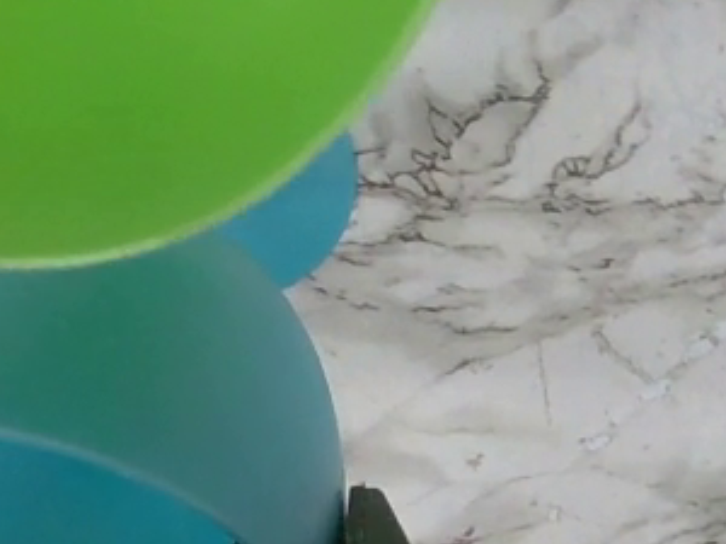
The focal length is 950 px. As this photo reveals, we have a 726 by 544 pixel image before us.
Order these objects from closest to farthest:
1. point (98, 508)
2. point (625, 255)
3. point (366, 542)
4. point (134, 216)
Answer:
point (134, 216) → point (366, 542) → point (98, 508) → point (625, 255)

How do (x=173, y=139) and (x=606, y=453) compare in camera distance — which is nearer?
(x=173, y=139)

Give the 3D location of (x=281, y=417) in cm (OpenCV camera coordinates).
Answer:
(-1.0, 1.9, 12.1)

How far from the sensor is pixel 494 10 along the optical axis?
0.776 ft

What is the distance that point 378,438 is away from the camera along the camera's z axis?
29.2 centimetres

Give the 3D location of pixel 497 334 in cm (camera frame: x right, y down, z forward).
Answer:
(3.9, 1.8, 27.4)

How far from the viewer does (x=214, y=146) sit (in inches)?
3.60

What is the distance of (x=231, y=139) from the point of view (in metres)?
0.091

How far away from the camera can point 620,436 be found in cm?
28.5

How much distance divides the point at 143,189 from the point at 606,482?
0.236 meters

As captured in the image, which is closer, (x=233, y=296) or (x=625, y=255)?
(x=233, y=296)

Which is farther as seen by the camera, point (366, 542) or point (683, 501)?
point (683, 501)

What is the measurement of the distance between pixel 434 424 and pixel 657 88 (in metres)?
0.116

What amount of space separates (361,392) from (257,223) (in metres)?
0.062

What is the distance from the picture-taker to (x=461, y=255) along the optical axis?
0.866ft

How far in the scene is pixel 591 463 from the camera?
0.954ft

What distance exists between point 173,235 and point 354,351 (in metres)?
0.198

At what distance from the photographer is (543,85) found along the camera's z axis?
0.798 ft

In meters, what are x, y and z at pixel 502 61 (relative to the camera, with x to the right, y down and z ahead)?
(0.034, -0.051, 0.241)

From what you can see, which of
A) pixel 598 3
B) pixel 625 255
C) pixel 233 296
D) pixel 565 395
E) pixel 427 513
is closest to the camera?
pixel 233 296

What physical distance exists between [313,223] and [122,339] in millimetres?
153

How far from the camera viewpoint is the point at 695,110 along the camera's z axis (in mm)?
243

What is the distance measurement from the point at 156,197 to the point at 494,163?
173 mm
